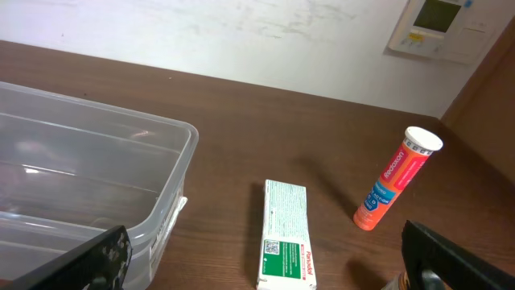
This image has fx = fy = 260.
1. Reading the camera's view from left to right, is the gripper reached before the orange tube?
Yes
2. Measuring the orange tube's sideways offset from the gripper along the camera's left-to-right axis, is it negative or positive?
Positive
